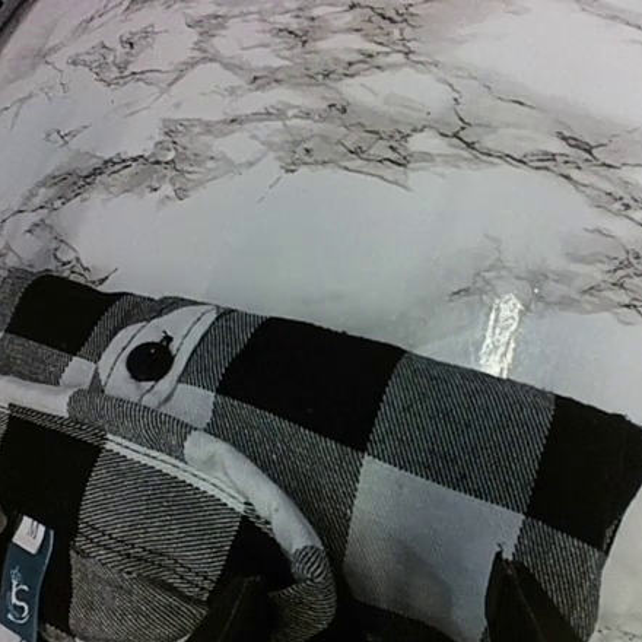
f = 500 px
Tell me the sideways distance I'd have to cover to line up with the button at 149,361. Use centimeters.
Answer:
5.8 left
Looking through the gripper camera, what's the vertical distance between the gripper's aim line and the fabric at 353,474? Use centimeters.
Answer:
1.1 up
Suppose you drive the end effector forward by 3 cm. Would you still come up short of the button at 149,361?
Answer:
yes
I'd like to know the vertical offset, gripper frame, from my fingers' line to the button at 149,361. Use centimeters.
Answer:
2.8 up
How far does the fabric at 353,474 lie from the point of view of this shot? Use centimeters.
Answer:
11.5
